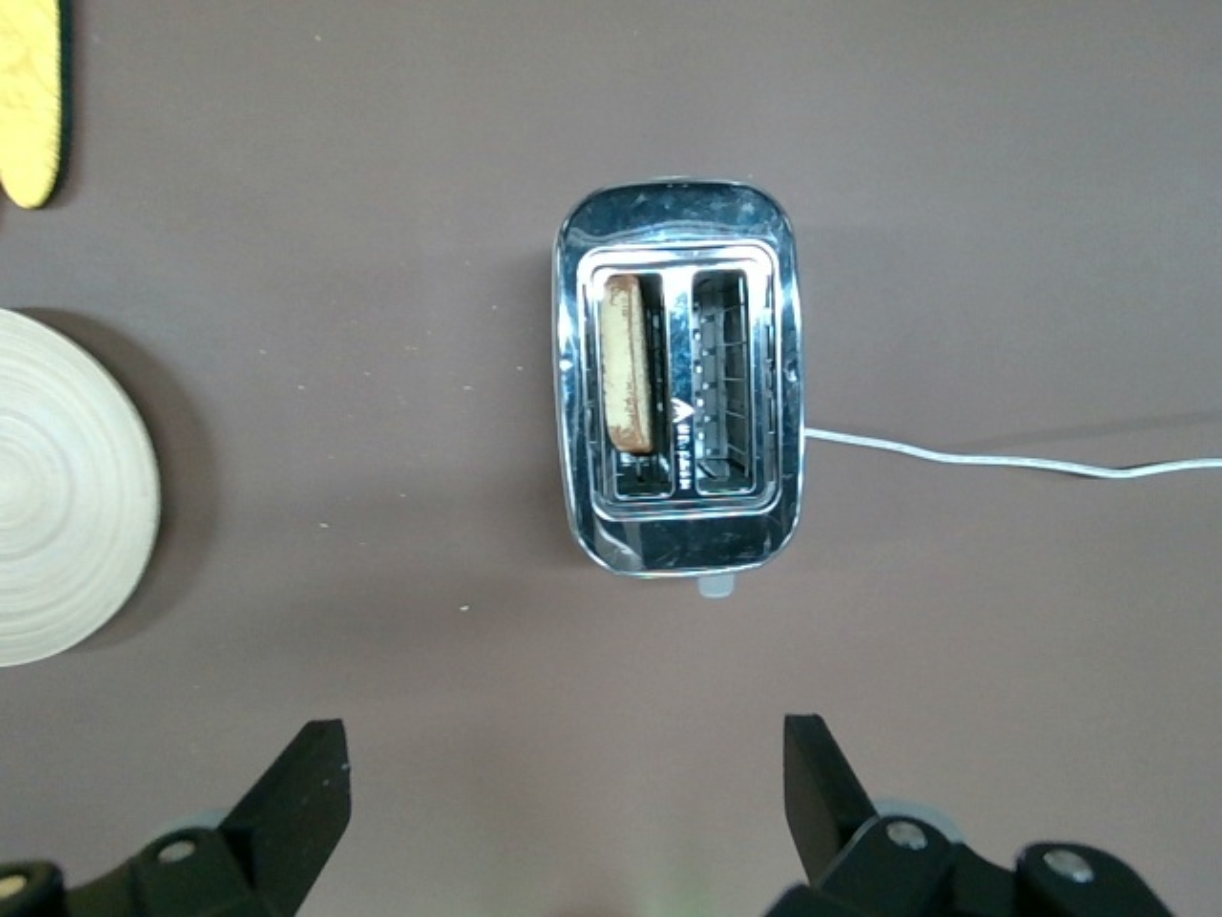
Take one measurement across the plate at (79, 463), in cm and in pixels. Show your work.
Actual span ≈ 25.3 cm
Edge pixels: (80, 348), (80, 640)
Span in the image = 640 − 348 = 292 px
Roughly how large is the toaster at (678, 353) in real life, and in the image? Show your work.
Actual span ≈ 24.4 cm
Edge pixels: (678, 180), (678, 575)
Span in the image = 575 − 180 = 395 px
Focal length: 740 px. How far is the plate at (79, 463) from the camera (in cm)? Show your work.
Distance from the camera = focal length × actual span ÷ span in the image = 740 × 25.3 ÷ 292 = 64.1 cm
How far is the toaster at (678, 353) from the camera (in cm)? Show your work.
Distance from the camera = focal length × actual span ÷ span in the image = 740 × 24.4 ÷ 395 = 45.7 cm
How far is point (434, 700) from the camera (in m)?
0.667
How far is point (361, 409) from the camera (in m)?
0.634
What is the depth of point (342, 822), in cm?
15.0
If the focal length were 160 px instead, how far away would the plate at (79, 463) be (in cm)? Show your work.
Distance from the camera = focal length × actual span ÷ span in the image = 160 × 25.3 ÷ 292 = 13.9 cm
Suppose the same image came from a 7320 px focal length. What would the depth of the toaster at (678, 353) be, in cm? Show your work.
Distance from the camera = focal length × actual span ÷ span in the image = 7320 × 24.4 ÷ 395 = 452.2 cm
